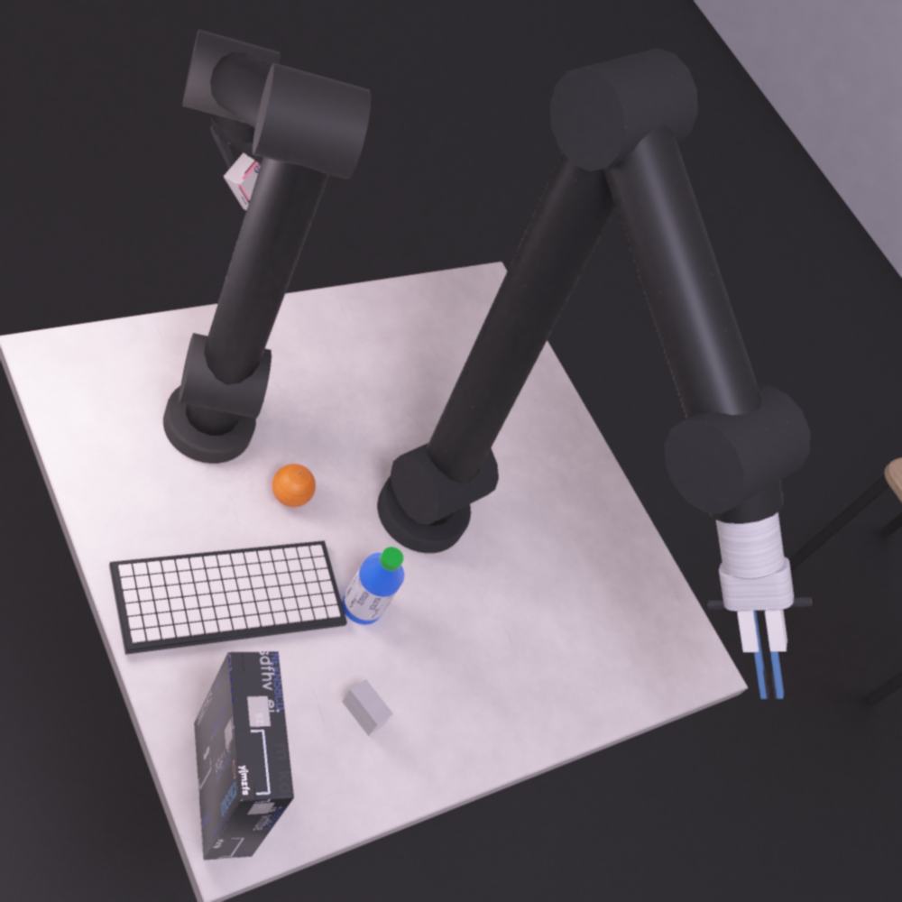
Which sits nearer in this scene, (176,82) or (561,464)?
(561,464)

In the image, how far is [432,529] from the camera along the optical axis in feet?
6.135

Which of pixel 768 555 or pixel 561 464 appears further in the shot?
pixel 561 464

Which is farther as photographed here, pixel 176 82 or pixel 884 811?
pixel 176 82

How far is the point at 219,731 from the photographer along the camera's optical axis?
58.31 inches

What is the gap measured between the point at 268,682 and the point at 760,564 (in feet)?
1.845

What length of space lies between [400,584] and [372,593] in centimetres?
3.8

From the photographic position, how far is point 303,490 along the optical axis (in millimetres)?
1812

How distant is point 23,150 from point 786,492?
7.038 ft

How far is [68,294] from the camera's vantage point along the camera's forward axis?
2.988m

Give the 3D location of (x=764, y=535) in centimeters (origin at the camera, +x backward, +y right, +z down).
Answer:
(-137.3, 33.5, 9.0)

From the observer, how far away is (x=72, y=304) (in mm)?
2977

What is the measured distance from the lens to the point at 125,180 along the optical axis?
10.636ft

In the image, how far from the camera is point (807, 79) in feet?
14.076

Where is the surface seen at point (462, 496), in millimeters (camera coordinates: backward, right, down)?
(-1797, 16, 64)

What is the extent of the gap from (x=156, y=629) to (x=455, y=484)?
44.5 cm

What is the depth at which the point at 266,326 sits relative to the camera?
1650 mm

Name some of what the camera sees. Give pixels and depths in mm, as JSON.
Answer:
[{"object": "bottle", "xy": [373, 586], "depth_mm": 1704}, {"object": "keyboard", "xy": [225, 595], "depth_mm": 1721}]
